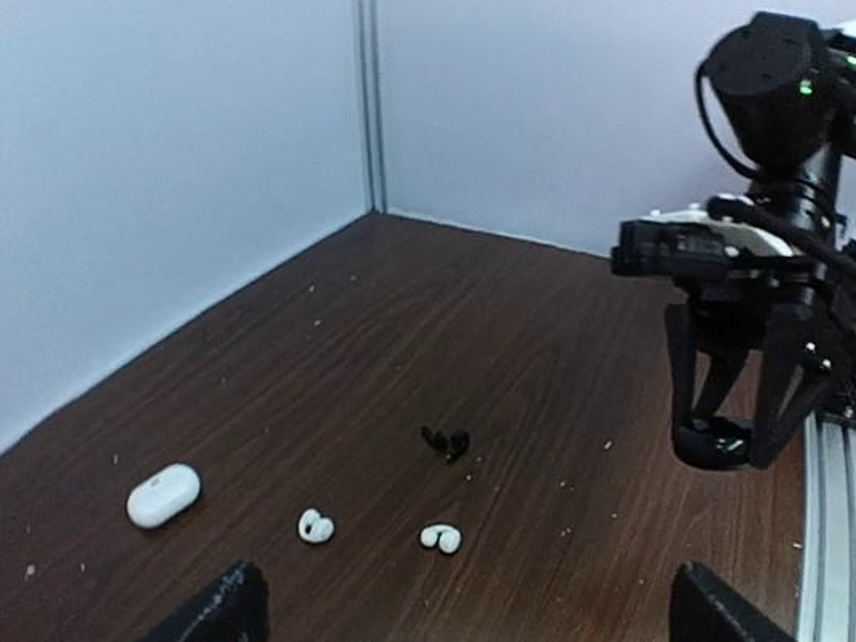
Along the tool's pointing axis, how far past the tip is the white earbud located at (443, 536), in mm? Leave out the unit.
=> 201
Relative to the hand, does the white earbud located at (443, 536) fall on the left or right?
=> left
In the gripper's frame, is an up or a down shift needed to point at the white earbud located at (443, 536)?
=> down
